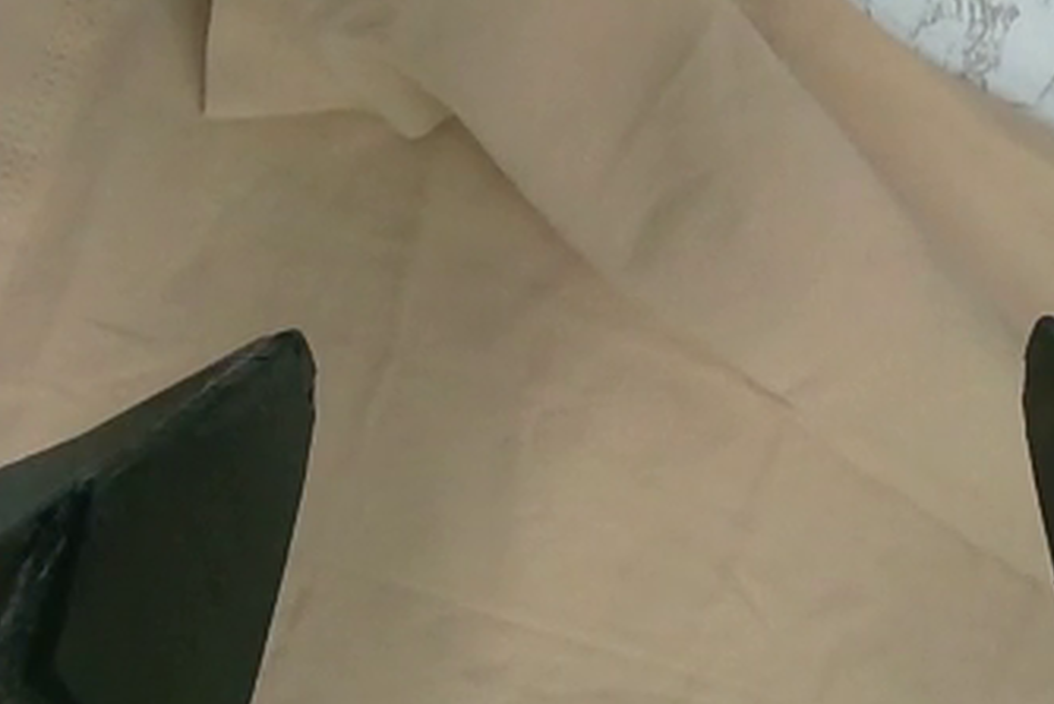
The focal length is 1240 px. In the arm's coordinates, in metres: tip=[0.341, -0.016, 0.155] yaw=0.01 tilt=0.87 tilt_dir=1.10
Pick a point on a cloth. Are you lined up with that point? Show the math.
Cloth: at (670, 642)
Spot straight below the gripper: (359, 212)
Gap right in the picture ~ 0.081 m
Gap up in the picture ~ -0.125 m
Picture right, in the arm's axes = (cos(yaw), sin(yaw)) = (cos(0.01), sin(0.01)) = (1.000, 0.010)
Picture up, in the arm's axes = (-sin(yaw), cos(yaw)) = (-0.010, 1.000)
Move = gap right * picture right + gap up * picture up = 0.081 * (1.000, 0.010) + (-0.125) * (-0.010, 1.000) = (0.082, -0.124) m
New position = tip + move = (0.341, -0.016) + (0.082, -0.124) = (0.423, -0.140) m
Length of the move = sqrt(0.082**2 + (-0.124)**2) = 0.149 m
Lined up (within 0.02 m)? 0.149 >= 0.02, so no
